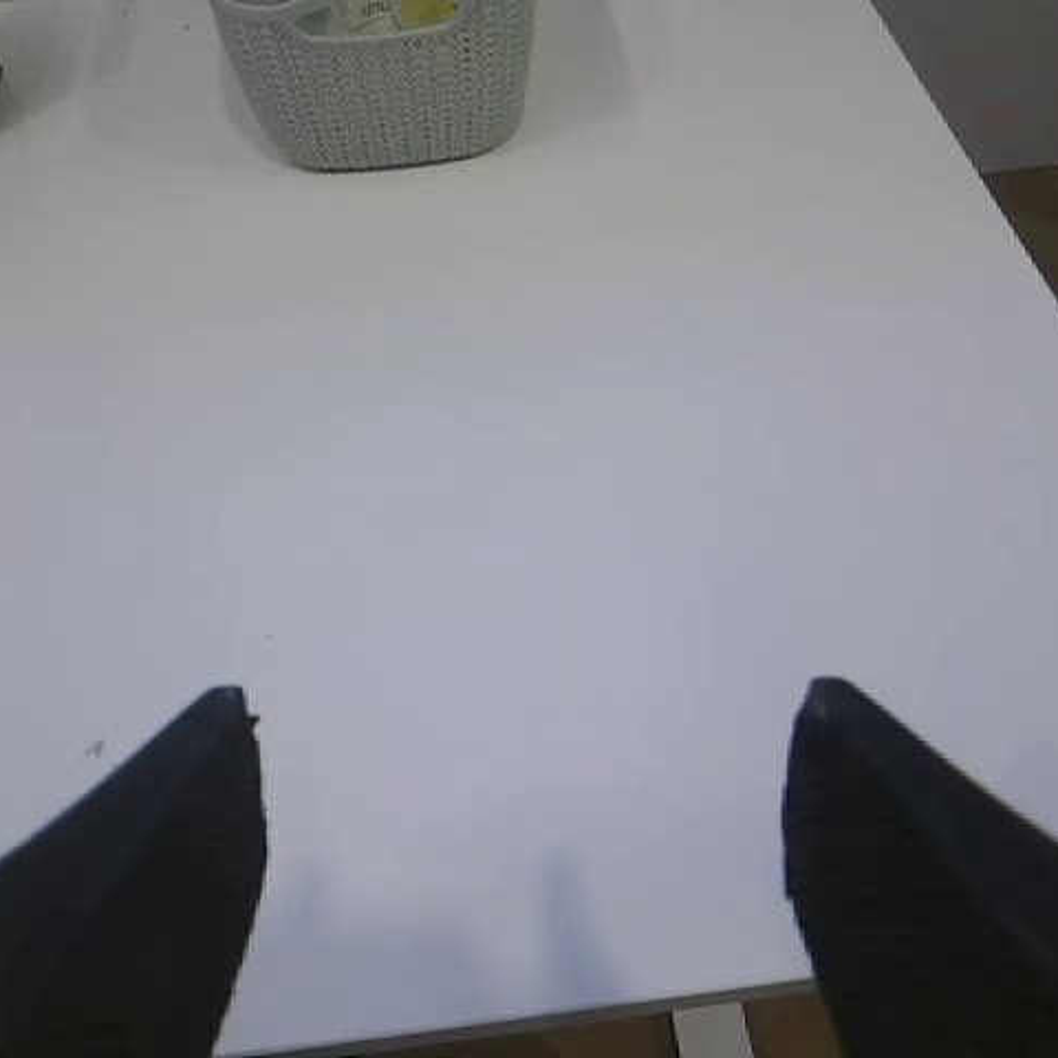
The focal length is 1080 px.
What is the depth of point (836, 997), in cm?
10.5
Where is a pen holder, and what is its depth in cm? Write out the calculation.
Position in the image: (415, 98)
Endpoints: (243, 84), (525, 84)
Size in the image = 525 − 243 = 282 px
Actual size ≈ 13.1 cm
Depth = focal length × actual size ÷ size in the image = 1080 × 13.1 ÷ 282 = 50.2 cm
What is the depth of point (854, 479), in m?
0.403
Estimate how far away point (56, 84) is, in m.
0.584
